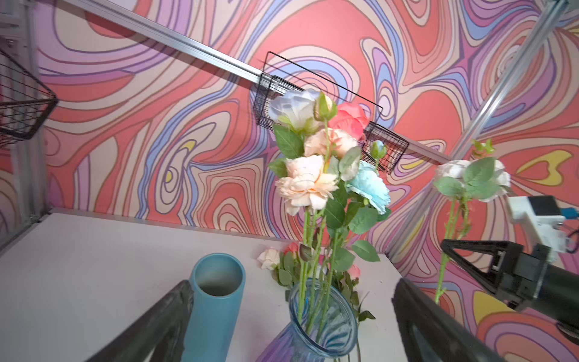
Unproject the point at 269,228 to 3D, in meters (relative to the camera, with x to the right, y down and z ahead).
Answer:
(-0.080, 0.173, 0.735)

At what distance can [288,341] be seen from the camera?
29.1cm

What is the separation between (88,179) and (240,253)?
43.7 cm

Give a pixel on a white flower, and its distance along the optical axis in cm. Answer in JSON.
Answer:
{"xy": [470, 178], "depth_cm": 35.0}

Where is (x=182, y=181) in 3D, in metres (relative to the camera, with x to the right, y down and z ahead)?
(-0.319, 0.010, 0.588)

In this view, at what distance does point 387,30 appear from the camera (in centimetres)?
56.6

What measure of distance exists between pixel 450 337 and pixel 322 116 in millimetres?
215

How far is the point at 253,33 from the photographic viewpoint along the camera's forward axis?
19.30 inches

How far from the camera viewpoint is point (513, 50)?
0.663 metres

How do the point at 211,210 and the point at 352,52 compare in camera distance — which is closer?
the point at 352,52

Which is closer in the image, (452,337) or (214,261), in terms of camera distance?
(452,337)

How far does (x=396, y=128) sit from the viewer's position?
2.289 feet

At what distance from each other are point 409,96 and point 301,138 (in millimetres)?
562

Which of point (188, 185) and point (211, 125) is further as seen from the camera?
point (188, 185)

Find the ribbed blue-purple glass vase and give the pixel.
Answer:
(322, 322)

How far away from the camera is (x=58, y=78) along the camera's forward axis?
0.429 m

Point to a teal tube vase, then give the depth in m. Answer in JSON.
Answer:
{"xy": [216, 298], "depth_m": 0.243}

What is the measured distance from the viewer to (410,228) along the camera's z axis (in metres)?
0.887

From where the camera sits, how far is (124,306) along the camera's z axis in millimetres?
389

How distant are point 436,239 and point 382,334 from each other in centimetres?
43.5
